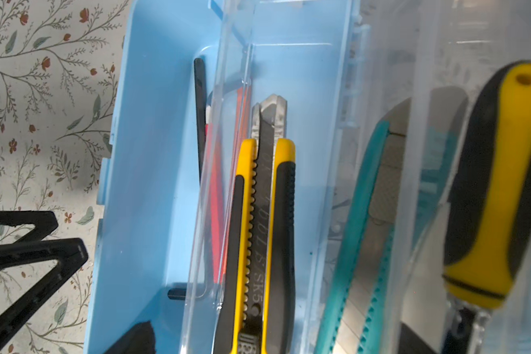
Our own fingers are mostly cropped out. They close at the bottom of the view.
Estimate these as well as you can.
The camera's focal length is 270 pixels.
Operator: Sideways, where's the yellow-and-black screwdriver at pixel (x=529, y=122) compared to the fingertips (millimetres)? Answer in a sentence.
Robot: Measured sideways from the fingers, the position of the yellow-and-black screwdriver at pixel (x=529, y=122) is 78 millimetres right.
